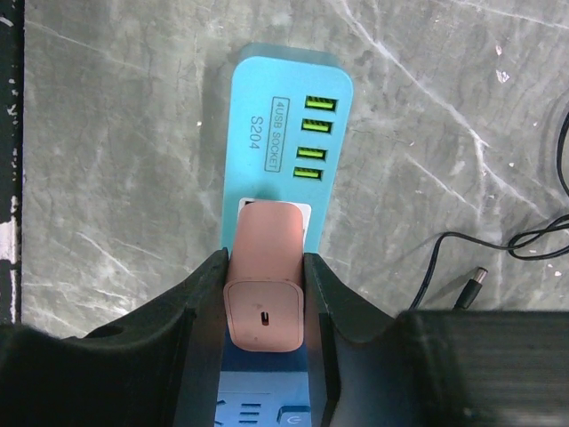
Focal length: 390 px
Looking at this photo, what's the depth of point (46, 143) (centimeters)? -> about 19.1 centimeters
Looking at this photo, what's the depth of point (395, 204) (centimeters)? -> about 21.7 centimeters
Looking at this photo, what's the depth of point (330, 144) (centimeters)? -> about 16.5 centimeters
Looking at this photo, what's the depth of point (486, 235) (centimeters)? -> about 23.1 centimeters
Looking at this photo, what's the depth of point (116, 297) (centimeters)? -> about 24.5 centimeters
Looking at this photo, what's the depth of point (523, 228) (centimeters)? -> about 23.0 centimeters
